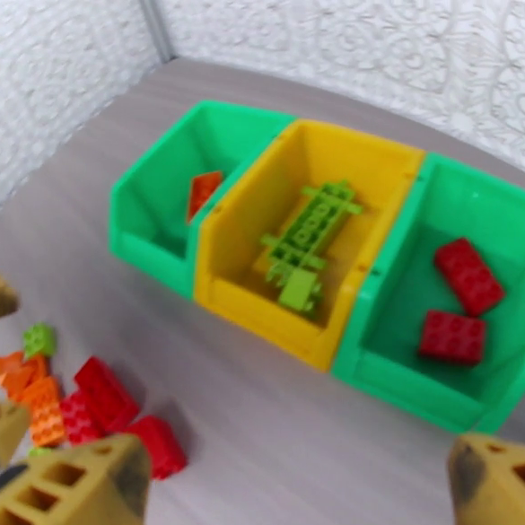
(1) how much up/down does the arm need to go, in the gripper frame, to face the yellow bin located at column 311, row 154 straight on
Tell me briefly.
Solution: That's 3.0 centimetres up, gripper frame.
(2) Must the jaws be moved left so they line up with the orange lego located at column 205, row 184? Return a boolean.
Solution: true
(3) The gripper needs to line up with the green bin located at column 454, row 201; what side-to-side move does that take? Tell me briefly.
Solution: From here, 12.2 centimetres to the right.
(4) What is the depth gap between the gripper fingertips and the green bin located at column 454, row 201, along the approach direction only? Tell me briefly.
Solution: 22.5 centimetres.
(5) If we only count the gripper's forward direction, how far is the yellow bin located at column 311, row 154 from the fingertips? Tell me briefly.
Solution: Looks like 29.2 centimetres.
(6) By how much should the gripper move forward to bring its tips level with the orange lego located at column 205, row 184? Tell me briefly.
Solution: About 31.0 centimetres along the axis.
